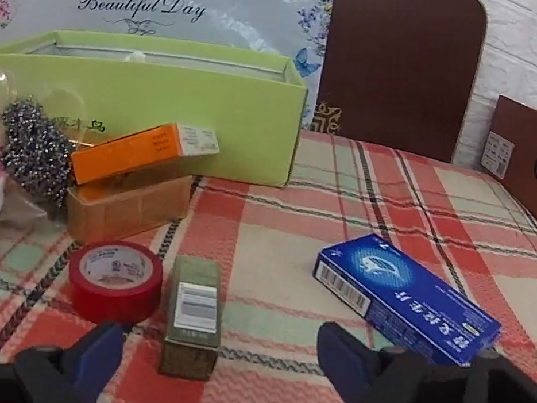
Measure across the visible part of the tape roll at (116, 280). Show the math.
Physical span ≈ 4.2 cm
Edges: (70, 283), (162, 283)
Span in pixels = 162 - 70 = 92 px
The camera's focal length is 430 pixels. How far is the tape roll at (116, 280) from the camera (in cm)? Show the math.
Depth = focal length · physical span / span in pixels = 430 · 4.2 / 92 = 19.6 cm
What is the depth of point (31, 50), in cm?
38.3
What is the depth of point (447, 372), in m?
0.080
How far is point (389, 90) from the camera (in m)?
0.487
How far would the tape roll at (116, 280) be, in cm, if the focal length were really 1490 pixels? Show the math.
Depth = focal length · physical span / span in pixels = 1490 · 4.2 / 92 = 68.0 cm
